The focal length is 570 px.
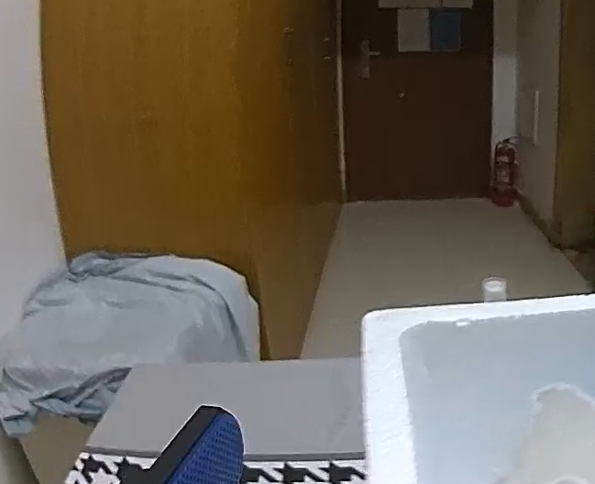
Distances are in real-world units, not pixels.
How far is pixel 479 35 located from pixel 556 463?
381.5 cm

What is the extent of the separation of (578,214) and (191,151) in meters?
2.11

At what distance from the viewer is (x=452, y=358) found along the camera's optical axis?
0.924ft

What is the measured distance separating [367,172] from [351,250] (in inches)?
39.84

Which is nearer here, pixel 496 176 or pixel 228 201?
pixel 228 201

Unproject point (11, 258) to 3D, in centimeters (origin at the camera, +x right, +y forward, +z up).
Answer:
(-74.0, 130.5, -3.7)

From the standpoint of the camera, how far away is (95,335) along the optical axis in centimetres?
119.9

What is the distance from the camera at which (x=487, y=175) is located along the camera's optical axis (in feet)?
12.41

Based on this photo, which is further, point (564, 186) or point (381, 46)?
point (381, 46)

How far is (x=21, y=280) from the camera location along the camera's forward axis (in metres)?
1.34

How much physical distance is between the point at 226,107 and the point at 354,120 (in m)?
2.56

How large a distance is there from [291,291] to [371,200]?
2.11 meters

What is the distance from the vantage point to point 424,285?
8.366ft

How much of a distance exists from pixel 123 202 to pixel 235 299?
411mm

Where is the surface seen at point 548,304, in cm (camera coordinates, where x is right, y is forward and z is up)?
(13.2, 27.6, -3.4)

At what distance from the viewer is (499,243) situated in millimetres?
2946

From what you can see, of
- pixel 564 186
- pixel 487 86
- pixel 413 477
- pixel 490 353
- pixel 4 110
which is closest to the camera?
pixel 413 477

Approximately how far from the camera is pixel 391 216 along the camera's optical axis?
3580 mm

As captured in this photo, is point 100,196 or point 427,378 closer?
point 427,378

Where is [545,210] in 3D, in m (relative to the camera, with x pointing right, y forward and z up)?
(1.375, 2.926, 0.180)

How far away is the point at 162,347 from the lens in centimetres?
113.9

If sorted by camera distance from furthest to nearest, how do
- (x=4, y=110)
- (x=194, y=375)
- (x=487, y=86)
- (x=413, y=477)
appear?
1. (x=487, y=86)
2. (x=4, y=110)
3. (x=194, y=375)
4. (x=413, y=477)

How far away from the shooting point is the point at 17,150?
1.34 metres
